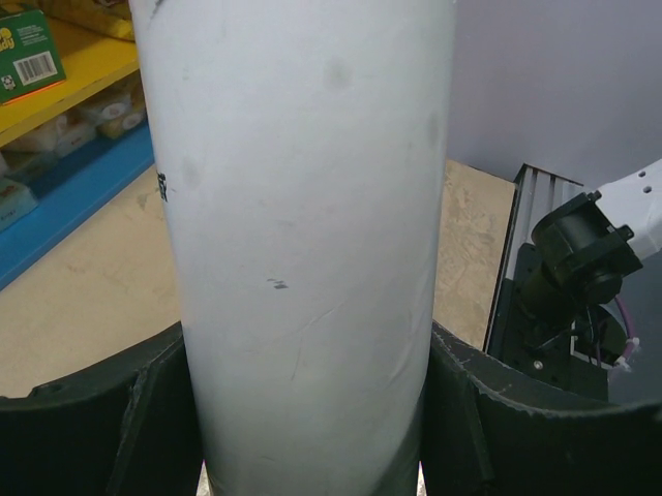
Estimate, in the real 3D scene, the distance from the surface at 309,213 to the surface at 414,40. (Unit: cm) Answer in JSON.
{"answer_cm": 3.2}
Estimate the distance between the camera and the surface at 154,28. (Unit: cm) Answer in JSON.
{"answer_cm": 6.2}
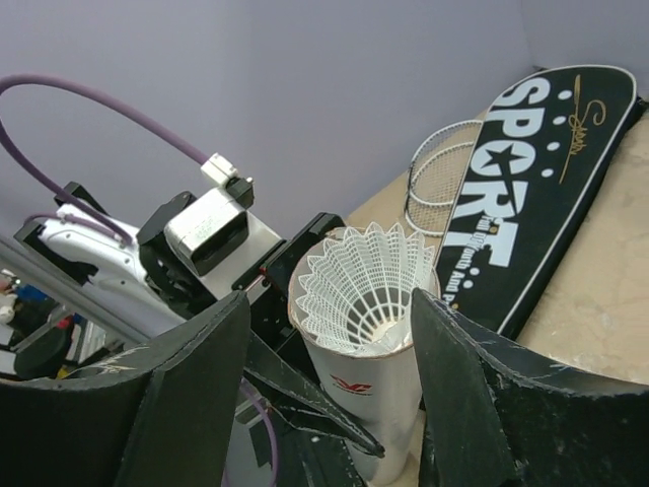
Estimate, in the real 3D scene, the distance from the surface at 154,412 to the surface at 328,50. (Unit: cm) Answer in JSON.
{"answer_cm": 73.7}
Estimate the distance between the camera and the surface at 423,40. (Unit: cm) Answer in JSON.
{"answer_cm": 75.7}
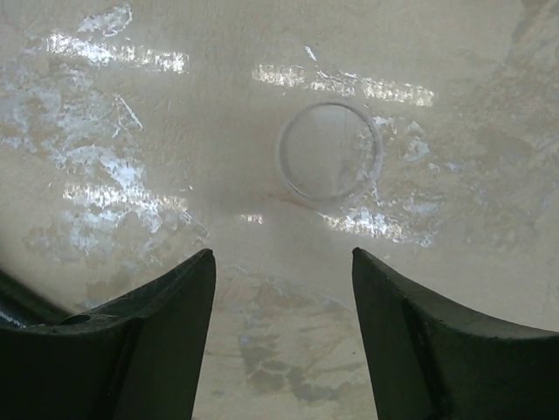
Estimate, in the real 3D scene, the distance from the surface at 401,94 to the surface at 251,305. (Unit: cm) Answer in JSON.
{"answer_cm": 17.2}
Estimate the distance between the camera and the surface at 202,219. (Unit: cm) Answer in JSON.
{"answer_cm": 22.8}
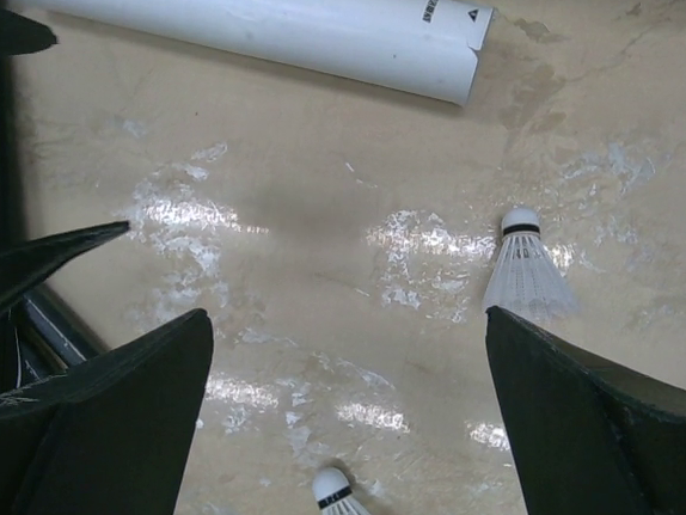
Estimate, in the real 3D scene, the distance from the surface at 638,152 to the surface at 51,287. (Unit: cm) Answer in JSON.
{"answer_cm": 48.4}
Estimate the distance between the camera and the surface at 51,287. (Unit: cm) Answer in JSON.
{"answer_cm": 40.5}
